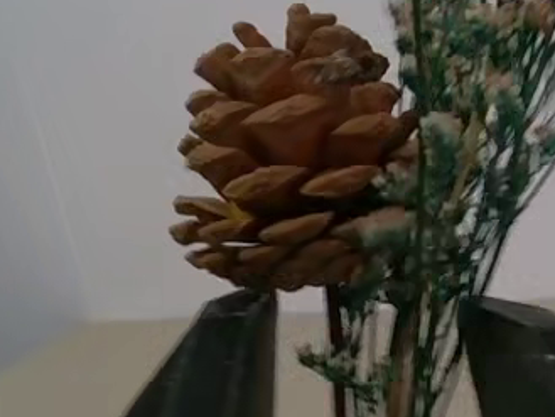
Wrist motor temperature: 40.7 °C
Say which is nearer to the lens: the spot at [459, 157] or the spot at [64, 215]. Use a full sentence.
=> Between the spot at [64, 215] and the spot at [459, 157], the nearer to the camera turns out to be the spot at [459, 157].
What's the distance to the spot at [515, 367] from the camera position in mm? Use a full sentence.
=> Seen from the camera, the spot at [515, 367] lies at a depth of 80 mm.
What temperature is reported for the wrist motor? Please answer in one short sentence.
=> The wrist motor temperature is reported as 40.7 °C.
Work out how far the pine cone located at [290, 144] is from the camera's viewpoint. [mm] Use a full sentence.
=> The pine cone located at [290, 144] lies at roughly 95 mm from the camera.
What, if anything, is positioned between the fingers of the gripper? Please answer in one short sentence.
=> Thin plant stems are positioned between the gripper's fingers, though it is unclear whether they are being gripped.
is the spot at [377, 270] closer than 40 mm to the camera
=> No
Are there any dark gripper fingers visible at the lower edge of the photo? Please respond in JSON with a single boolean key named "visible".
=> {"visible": true}
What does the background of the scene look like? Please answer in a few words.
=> A plain, pale wall above a beige surface
